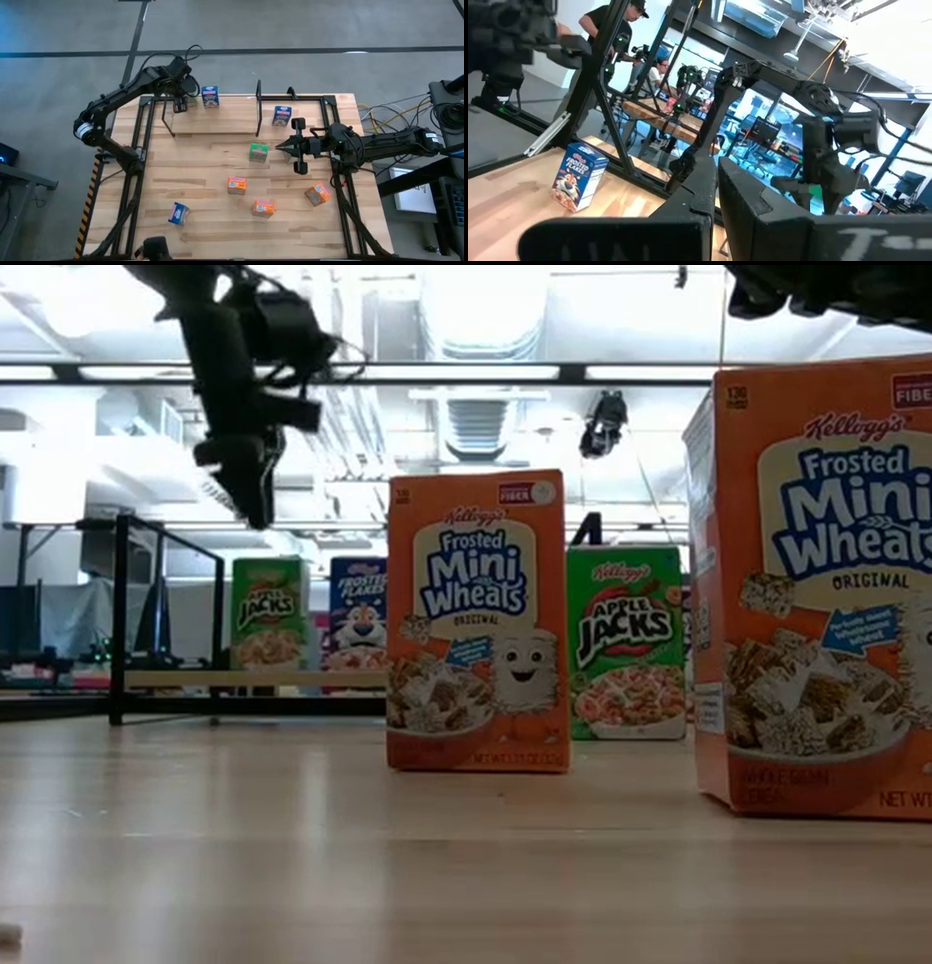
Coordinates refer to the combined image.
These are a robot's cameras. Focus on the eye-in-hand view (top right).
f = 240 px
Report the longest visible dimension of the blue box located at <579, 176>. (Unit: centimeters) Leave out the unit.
13.2
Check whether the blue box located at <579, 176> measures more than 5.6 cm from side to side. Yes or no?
Yes
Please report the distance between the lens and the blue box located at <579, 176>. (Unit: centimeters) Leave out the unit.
46.2
